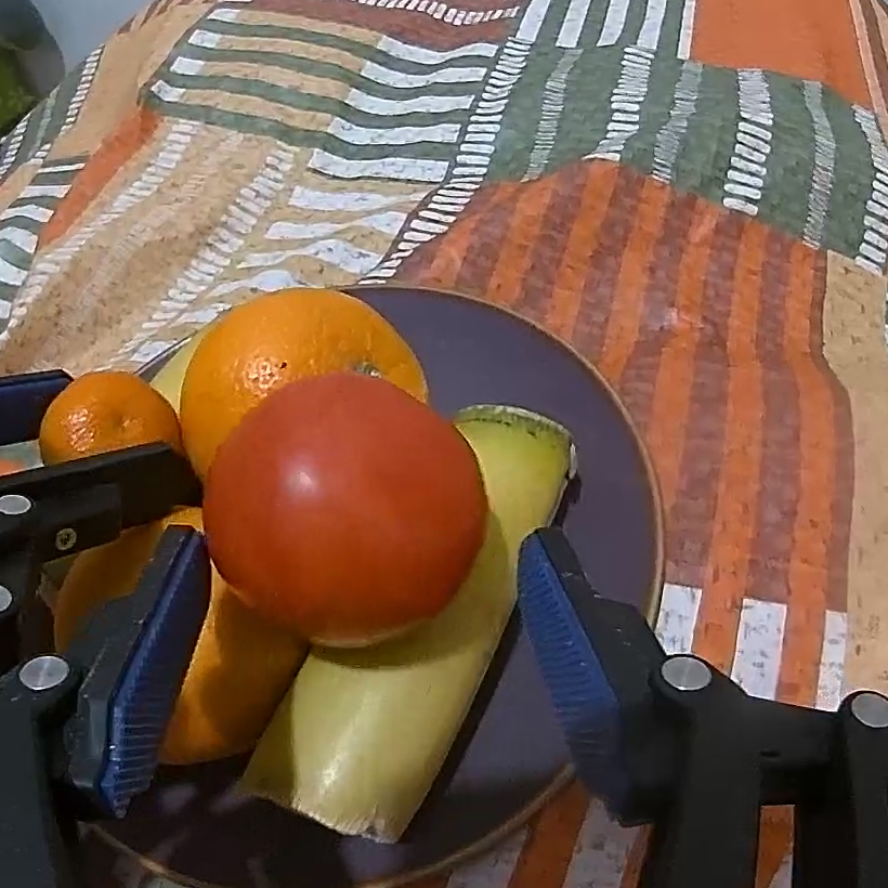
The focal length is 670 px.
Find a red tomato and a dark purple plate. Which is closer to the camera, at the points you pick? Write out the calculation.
Red tomato: pixel (345, 501), depth: about 10.6 cm
Dark purple plate: pixel (195, 828), depth: about 13.0 cm
Comparison: 10.6 < 13.0
Closer: red tomato
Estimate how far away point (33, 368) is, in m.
0.272
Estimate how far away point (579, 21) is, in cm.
34.6
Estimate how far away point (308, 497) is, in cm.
10.7
